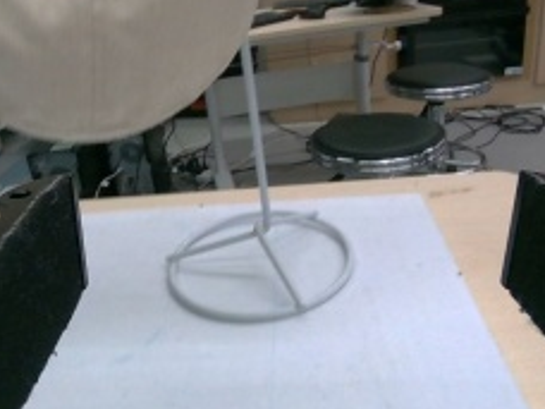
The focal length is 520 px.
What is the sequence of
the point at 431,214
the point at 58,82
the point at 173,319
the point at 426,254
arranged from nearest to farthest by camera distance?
the point at 58,82 → the point at 173,319 → the point at 426,254 → the point at 431,214

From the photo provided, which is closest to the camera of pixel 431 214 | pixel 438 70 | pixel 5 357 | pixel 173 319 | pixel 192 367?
pixel 5 357

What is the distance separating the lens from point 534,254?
9.5 cm

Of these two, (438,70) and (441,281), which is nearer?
(441,281)

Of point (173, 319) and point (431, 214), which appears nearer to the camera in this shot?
point (173, 319)

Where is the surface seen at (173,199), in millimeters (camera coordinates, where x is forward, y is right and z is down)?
(508, -98, -5)

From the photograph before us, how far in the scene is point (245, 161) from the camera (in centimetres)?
230.4

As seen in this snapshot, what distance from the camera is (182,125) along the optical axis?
2817 millimetres

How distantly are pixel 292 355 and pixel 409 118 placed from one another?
1101 mm

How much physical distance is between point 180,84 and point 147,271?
8.25 inches

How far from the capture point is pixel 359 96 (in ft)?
6.67

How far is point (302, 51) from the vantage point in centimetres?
262.5

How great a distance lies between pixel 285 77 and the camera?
2501mm

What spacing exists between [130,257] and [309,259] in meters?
0.14

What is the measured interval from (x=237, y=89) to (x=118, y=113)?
6.560ft

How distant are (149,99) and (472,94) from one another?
145.9cm

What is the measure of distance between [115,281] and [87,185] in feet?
4.63

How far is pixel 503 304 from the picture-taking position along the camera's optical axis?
0.33m

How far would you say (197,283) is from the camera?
1.210ft

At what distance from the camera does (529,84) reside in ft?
8.68

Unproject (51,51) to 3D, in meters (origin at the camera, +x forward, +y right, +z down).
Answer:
(0.179, -0.079, -0.055)

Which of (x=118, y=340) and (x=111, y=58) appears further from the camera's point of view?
(x=118, y=340)

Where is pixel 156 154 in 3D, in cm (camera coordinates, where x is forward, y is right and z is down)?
(190.1, -43.2, -18.7)
